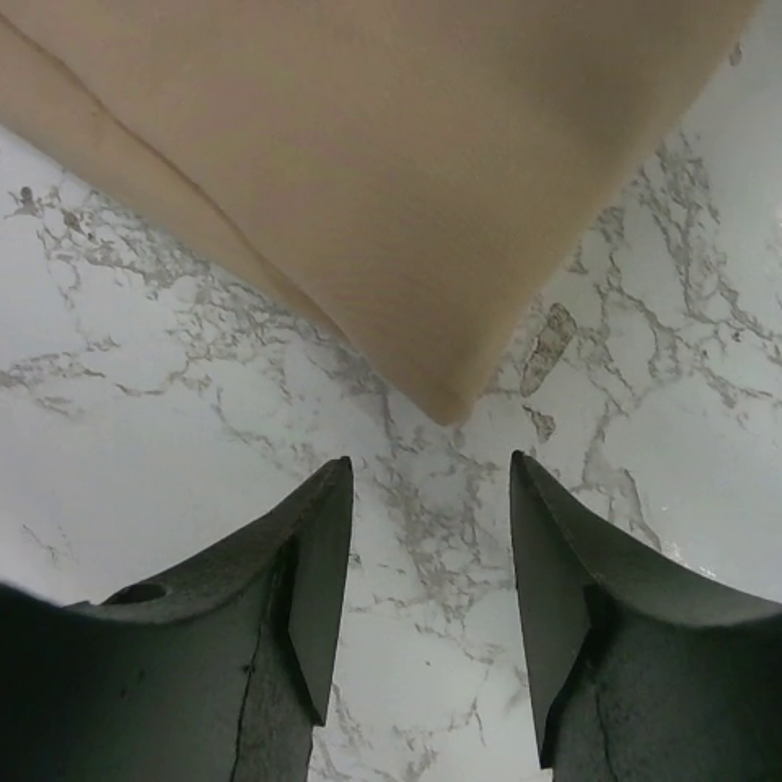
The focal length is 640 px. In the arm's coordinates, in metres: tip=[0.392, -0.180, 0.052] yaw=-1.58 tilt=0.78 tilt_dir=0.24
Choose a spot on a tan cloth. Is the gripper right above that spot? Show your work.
Tan cloth: pixel (396, 163)
Where the gripper would land: (462, 439)
Offset right in the image ≈ -0.011 m
Offset up in the image ≈ 0.073 m
Image right, in the arm's axes = (cos(yaw), sin(yaw)) = (cos(-1.58), sin(-1.58)) = (-0.009, -1.000)
Image up, in the arm's axes = (-sin(yaw), cos(yaw)) = (1.000, -0.009)
Move = offset right × image right + offset up × image up = -0.011 × (-0.009, -1.000) + 0.073 × (1.000, -0.009) = (0.073, 0.010) m
Goal = tip + move = (0.392, -0.180) + (0.073, 0.010) = (0.465, -0.170) m
Distance to move = √(0.073² + 0.010²) = 0.074 m
Lined up (within 0.02 m)? 0.074 ≥ 0.02, so no
